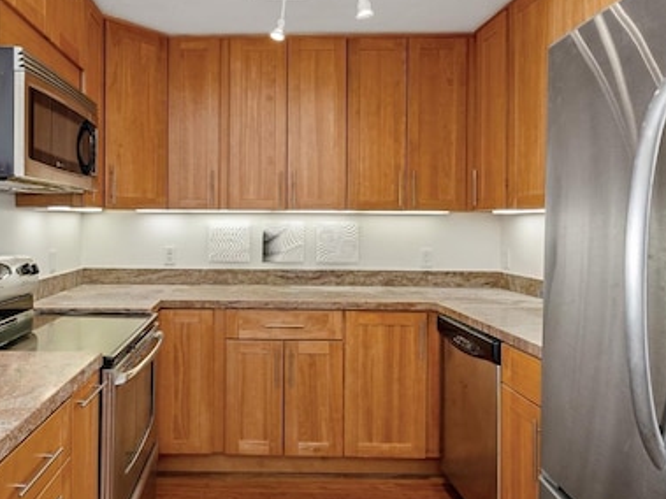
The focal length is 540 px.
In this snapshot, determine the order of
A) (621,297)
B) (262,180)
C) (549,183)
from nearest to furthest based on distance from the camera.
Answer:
(621,297) → (549,183) → (262,180)

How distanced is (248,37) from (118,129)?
36.2 inches

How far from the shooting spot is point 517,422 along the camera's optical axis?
2.14 m

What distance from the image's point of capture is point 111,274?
3.24 metres

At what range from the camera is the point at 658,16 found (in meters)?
0.99

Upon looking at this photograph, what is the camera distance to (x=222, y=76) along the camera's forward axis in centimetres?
304

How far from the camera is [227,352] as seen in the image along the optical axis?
9.21 ft

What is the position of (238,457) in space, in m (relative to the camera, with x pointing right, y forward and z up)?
(-0.51, 2.87, -1.09)

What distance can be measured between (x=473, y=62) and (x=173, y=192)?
1.87 m

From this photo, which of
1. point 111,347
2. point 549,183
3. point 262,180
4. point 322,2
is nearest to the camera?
point 549,183

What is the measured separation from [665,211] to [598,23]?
16.6 inches

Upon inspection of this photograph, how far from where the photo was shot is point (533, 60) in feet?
8.51

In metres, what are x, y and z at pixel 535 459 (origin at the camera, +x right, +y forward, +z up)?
(0.66, 2.01, -0.70)

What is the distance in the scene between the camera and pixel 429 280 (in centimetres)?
353

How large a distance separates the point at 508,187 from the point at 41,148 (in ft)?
7.13

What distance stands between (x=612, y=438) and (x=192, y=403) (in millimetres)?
2121

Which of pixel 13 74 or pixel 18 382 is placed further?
pixel 13 74

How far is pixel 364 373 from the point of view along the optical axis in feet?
9.52

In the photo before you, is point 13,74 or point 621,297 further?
point 13,74

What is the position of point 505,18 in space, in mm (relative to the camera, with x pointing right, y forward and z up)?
(836, 2829, 1158)

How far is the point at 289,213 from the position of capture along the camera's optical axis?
3366 mm

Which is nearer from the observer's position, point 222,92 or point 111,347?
point 111,347

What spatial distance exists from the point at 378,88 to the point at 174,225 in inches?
58.1
